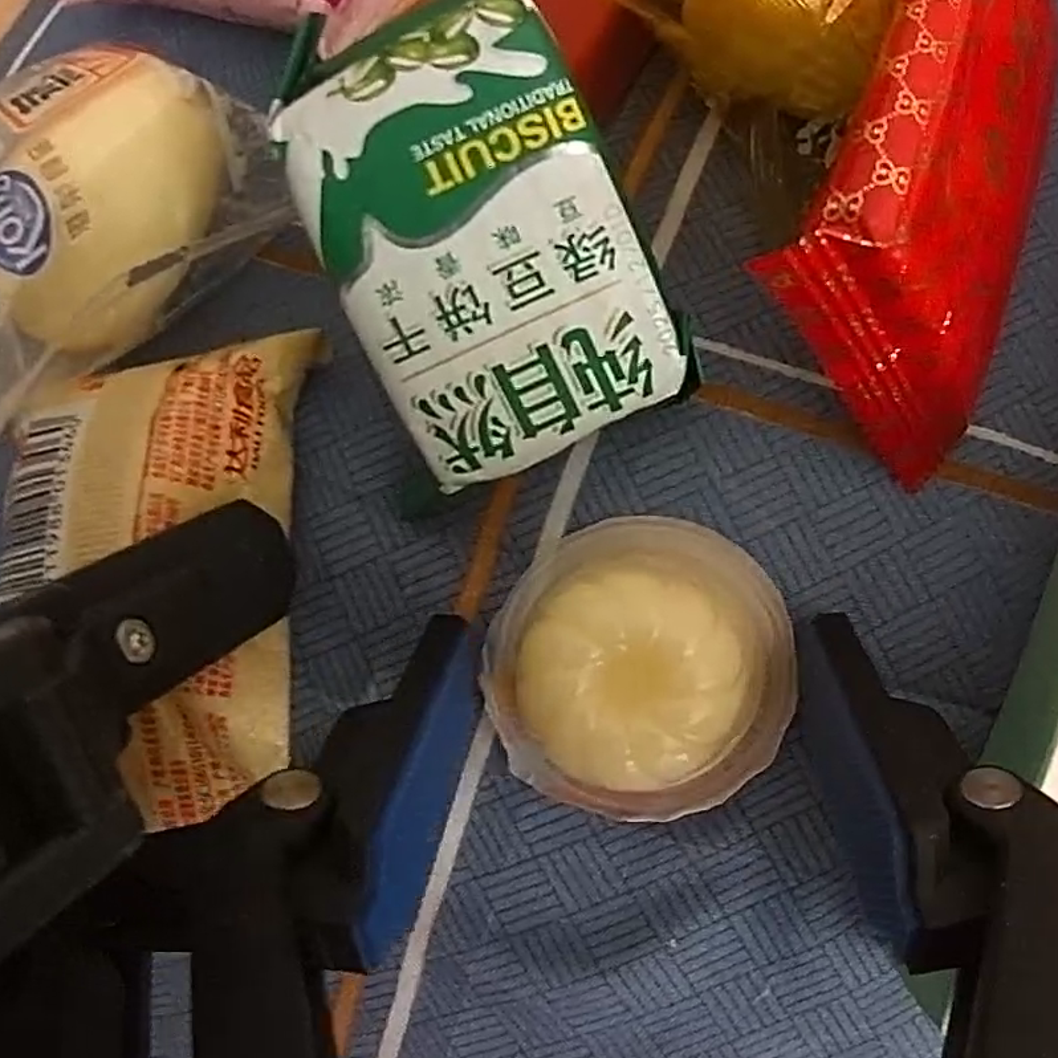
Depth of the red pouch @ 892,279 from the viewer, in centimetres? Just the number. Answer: 9.2
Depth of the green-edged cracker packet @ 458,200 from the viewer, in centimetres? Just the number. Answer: 10.0
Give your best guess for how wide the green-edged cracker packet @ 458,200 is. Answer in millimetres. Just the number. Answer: 40
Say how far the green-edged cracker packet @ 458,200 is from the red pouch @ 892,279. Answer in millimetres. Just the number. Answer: 55
